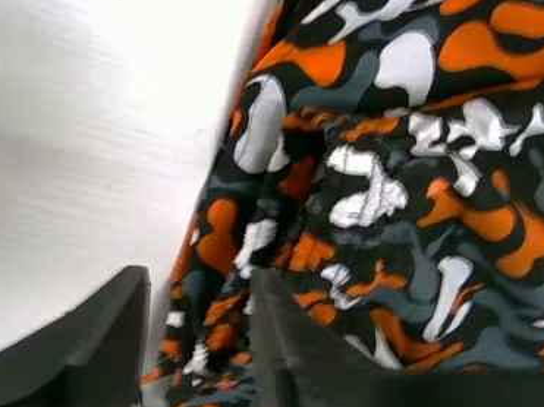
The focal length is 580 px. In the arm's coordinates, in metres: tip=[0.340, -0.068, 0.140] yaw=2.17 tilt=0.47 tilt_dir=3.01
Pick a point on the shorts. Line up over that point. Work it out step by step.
Shorts: at (449, 123)
Going straight down, the gripper lands at: (115, 113)
Gap right in the image ≈ 0.133 m
Gap up in the image ≈ -0.002 m
Image right, in the arm's axes = (cos(yaw), sin(yaw)) = (cos(2.17), sin(2.17)) = (-0.564, 0.826)
Image up, in the arm's axes = (-sin(yaw), cos(yaw)) = (-0.826, -0.564)
Move = gap right · image right + gap up · image up = 0.133 · (-0.564, 0.826) + (-0.002) · (-0.826, -0.564) = (-0.073, 0.111) m
Target = tip + move = (0.340, -0.068) + (-0.073, 0.111) = (0.267, 0.043) m
Distance to move = √((-0.073)² + 0.111²) = 0.133 m
Already lined up (within 0.02 m)? 0.133 ≥ 0.02, so no
